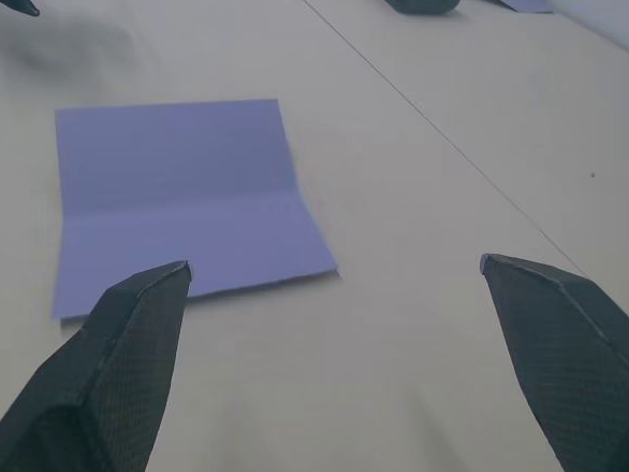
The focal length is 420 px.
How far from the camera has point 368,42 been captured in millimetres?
428

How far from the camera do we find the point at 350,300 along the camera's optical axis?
216 millimetres

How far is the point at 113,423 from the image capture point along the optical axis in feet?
0.202

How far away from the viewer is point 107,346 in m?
0.062

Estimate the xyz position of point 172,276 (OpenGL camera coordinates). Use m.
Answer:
(-0.030, -0.009, -0.088)

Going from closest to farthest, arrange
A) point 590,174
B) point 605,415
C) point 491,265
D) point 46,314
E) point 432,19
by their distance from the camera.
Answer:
point 605,415 → point 491,265 → point 46,314 → point 590,174 → point 432,19

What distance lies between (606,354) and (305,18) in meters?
0.453

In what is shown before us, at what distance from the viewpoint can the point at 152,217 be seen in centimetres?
22.6

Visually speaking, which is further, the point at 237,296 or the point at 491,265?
the point at 237,296

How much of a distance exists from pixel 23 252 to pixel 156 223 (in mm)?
65

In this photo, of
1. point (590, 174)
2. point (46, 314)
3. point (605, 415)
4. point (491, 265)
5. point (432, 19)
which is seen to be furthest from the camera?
point (432, 19)

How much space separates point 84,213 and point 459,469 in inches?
8.38

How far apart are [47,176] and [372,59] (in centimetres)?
30.5

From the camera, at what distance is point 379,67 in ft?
1.304

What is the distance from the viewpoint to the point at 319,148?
11.60 inches

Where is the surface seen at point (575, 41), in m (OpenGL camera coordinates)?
(0.334, 0.249, -0.533)

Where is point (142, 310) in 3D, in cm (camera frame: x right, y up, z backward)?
(-3.0, -1.3, -7.2)

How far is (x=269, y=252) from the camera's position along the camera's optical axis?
22.4cm

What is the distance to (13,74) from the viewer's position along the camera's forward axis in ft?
0.944

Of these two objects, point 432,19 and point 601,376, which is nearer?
point 601,376

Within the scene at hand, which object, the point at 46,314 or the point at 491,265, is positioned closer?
the point at 491,265

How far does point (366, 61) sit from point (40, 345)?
1.170ft

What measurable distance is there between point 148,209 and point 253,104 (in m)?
0.090
